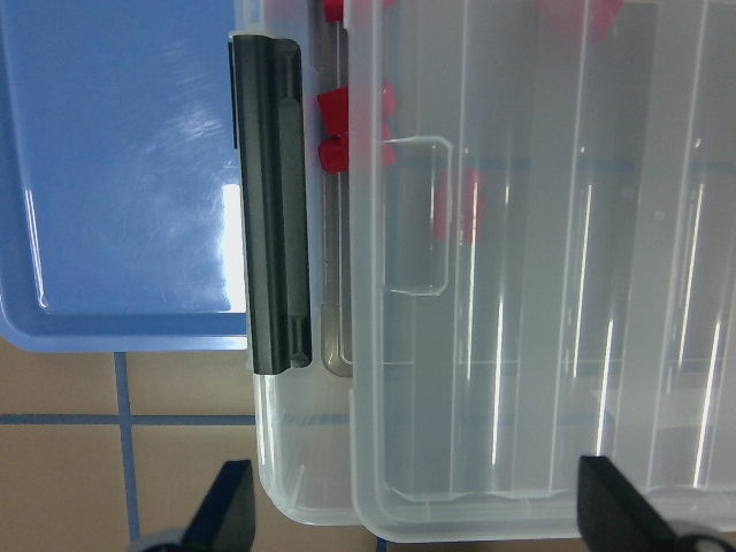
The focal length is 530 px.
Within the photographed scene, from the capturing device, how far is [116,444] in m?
0.499

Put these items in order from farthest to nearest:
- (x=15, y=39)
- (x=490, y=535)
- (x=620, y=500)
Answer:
(x=15, y=39)
(x=490, y=535)
(x=620, y=500)

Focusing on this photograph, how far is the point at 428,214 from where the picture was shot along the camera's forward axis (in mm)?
456

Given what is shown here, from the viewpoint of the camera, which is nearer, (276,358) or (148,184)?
(276,358)

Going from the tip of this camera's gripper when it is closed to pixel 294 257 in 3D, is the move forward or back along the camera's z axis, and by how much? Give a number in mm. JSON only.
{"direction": "forward", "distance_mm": 129}

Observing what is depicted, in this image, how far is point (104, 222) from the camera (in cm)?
45.1

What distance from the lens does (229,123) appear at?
435mm

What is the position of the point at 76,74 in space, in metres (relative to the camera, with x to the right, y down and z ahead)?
(-0.235, -0.163, 0.424)

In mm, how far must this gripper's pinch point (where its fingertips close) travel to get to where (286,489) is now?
182

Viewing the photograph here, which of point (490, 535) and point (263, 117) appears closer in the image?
point (263, 117)

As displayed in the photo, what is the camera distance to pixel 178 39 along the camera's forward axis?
421 mm

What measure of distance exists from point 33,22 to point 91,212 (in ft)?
0.496

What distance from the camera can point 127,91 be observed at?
16.86 inches

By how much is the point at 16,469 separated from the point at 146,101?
1.202ft

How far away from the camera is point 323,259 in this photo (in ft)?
1.508

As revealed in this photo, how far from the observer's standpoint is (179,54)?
0.423 meters

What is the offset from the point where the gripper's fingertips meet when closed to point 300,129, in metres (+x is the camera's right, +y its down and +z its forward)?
(-0.049, -0.135, 0.117)

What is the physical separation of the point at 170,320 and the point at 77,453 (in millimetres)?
167

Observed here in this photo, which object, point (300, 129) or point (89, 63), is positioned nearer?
point (300, 129)

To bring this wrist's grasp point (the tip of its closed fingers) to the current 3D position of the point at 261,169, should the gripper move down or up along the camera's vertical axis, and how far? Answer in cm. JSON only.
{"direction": "up", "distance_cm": 11.3}

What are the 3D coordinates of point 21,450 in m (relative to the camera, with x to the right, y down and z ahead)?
(-0.328, 0.161, 0.498)

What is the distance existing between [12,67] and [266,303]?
1.049 feet

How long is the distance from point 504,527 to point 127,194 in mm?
381

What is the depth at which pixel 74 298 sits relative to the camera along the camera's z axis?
0.463m

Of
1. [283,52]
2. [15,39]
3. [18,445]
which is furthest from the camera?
[18,445]

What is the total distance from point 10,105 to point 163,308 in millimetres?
202

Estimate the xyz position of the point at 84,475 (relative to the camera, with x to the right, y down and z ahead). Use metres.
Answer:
(-0.272, 0.188, 0.506)
